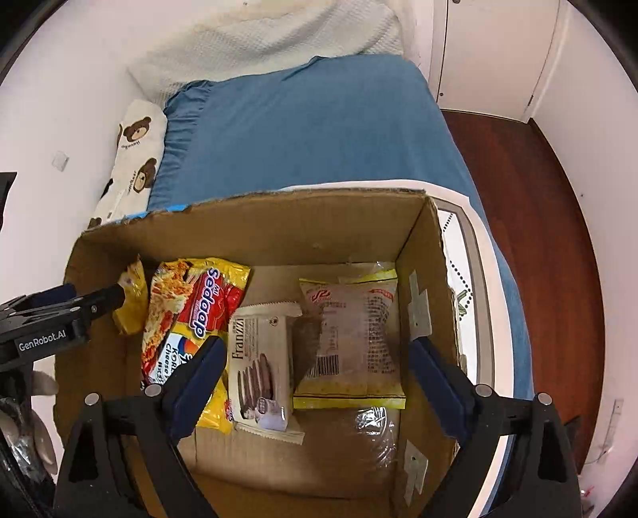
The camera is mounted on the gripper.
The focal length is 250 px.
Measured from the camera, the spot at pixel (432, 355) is 3.5 inches away.
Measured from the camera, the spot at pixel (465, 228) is 9.8 inches away.
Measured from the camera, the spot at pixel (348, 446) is 7.0 inches away.
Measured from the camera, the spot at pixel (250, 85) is 35.5 inches away.
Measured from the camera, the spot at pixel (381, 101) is 29.8 inches away.
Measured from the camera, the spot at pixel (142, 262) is 9.2 inches away.
